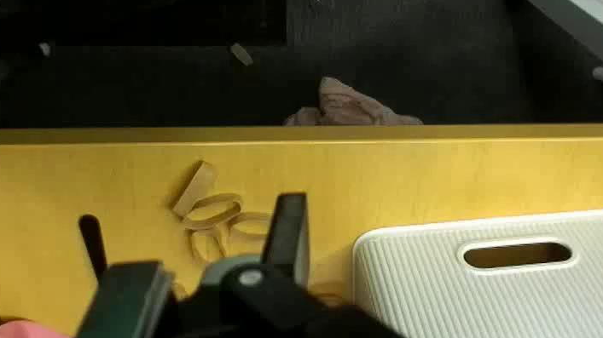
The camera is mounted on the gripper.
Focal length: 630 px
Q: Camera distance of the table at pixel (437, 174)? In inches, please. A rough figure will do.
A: ~22 inches
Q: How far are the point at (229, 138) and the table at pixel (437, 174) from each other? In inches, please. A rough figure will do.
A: ~7 inches
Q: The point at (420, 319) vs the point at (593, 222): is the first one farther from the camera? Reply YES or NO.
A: NO
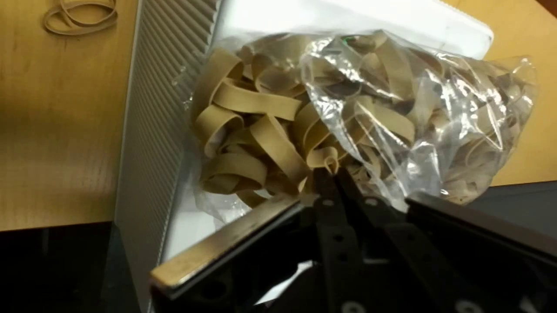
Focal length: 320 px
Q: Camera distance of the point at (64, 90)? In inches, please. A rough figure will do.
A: ~12 inches
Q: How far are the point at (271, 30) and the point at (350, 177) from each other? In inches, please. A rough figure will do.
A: ~4 inches
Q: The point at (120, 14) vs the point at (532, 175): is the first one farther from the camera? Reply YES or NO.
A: NO
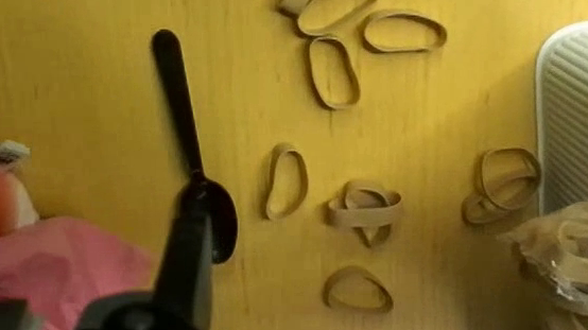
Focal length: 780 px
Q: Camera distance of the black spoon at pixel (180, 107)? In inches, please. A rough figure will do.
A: ~19 inches
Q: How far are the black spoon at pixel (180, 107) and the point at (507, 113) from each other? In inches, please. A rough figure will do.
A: ~8 inches
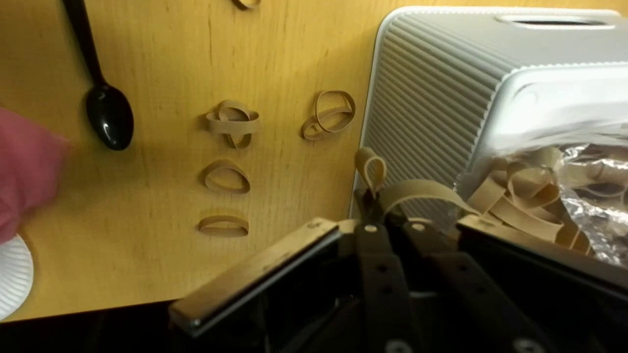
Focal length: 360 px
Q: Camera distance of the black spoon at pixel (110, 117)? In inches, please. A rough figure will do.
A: ~12 inches
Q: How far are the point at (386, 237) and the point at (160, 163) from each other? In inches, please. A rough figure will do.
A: ~12 inches
